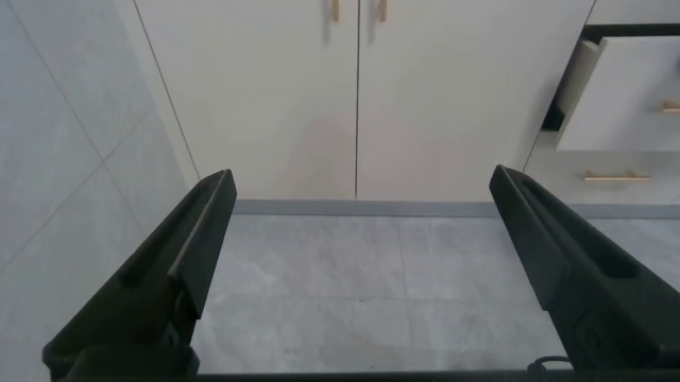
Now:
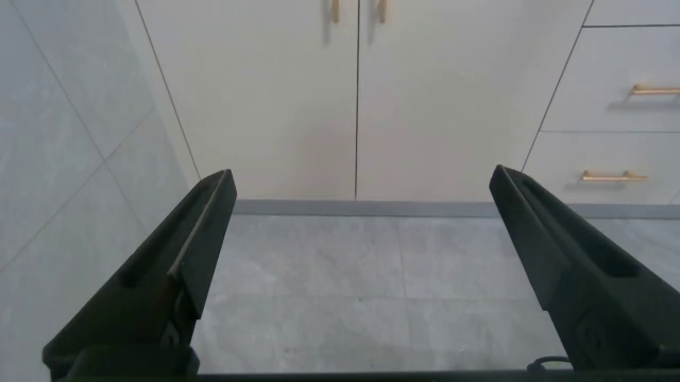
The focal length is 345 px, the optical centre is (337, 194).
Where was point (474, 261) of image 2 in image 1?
[475, 261]
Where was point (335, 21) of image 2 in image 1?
[335, 20]
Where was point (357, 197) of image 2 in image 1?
[357, 197]
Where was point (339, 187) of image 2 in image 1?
[339, 187]
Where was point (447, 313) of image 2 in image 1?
[448, 314]
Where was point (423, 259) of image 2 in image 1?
[423, 259]
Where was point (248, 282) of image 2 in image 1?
[247, 283]
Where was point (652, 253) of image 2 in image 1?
[654, 253]
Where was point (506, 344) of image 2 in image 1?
[507, 345]
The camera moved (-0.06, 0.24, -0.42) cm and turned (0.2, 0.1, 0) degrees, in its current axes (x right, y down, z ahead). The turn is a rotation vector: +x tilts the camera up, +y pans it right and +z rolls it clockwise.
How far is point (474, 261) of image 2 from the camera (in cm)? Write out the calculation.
Same point in image 1: (475, 261)
Lens distortion: small
With the camera's turn undone = (475, 261) rotated by (-0.2, -0.1, 0) degrees = (474, 262)
Shift in y = 262 - 261 = 1 px, too small to triangulate
Depth ~ 89.9 cm
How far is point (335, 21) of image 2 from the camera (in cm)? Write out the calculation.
Same point in image 1: (335, 20)
Lens distortion: small
With the camera's turn undone = (335, 20) rotated by (-0.2, -0.1, 0) degrees = (334, 22)
Shift in x = 334 - 335 = -1 px, too small to triangulate
Depth ~ 60.5 cm
